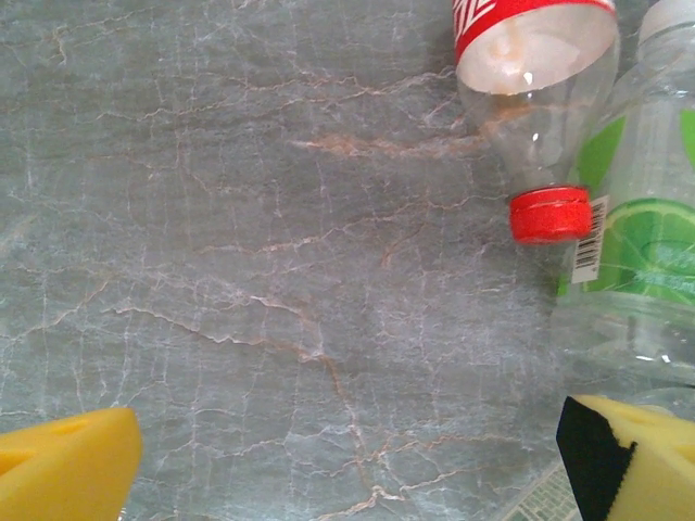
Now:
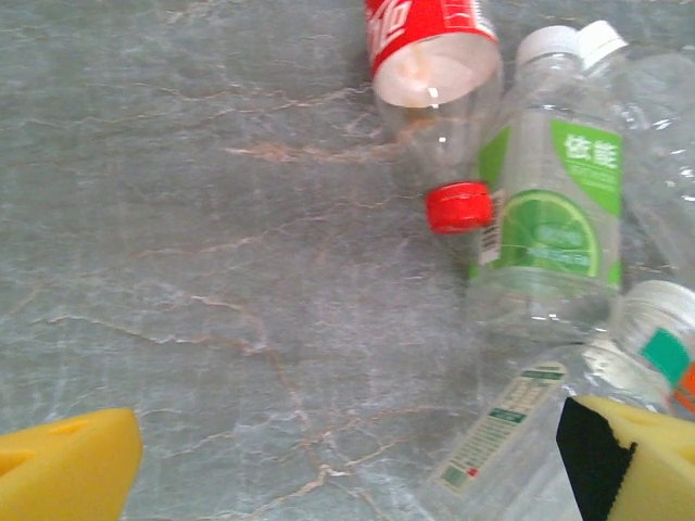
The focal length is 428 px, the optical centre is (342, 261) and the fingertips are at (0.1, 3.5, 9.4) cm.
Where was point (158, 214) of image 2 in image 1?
[221, 209]
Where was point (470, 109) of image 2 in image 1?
[573, 95]
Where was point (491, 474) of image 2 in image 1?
out of view
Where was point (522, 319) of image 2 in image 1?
[623, 355]
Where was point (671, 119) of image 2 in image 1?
out of view
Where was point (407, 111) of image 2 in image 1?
[495, 98]
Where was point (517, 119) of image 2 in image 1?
[635, 109]
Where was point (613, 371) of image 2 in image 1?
out of view
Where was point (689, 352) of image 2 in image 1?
out of view
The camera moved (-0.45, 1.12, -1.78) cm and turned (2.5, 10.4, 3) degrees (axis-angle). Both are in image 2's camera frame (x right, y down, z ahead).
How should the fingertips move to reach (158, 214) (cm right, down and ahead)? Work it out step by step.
Same point in image 1: (221, 209)
Lens distortion: small
With the camera's turn undone = (221, 209) rotated by (-2.5, -10.4, -3) degrees = (130, 234)
Disparity in x = 130 - 158 = -28 px
Pixels from centre = 130 - 342 = -212 px
Depth = (focal length * move right - pixels from centre * move ahead) / disparity = (428 * (-0.45) - (-212) * (-1.78)) / (-28) = (-192.6 - 377.36) / (-28) = -569.96 / (-28) = 20.4 cm
Right of the camera = (x - centre x) * depth / focal length = (158 - 342) * 20.4 / 428 = -8.8 cm
Down from the camera = (y - centre y) * depth / focal length = (214 - 261) * 20.4 / 428 = -2.2 cm
Offset = (right, down, depth) - fingertips = (-8.8, -2.2, 20.4) - (0.1, 3.5, 9.4) = (-8.9, -5.7, 11.0) cm
Between the fingers? no
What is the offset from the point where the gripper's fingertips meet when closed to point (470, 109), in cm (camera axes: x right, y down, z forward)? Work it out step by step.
Same point in image 1: (573, 95)
Lens distortion: small
With the camera's turn undone = (573, 95) rotated by (-2.5, -10.4, -3) degrees = (471, 118)
Disparity in y = 118 - 109 = 9 px, too small to triangulate
Depth by eye ~ 20.3 cm
Right of the camera = (x - centre x) * depth / focal length = (470 - 342) * 20.3 / 428 = 6.1 cm
Down from the camera = (y - centre y) * depth / focal length = (109 - 261) * 20.3 / 428 = -7.2 cm
Offset = (right, down, depth) - fingertips = (6.1, -7.2, 20.3) - (0.1, 3.5, 9.4) = (6.0, -10.7, 10.9) cm
Between the fingers? no
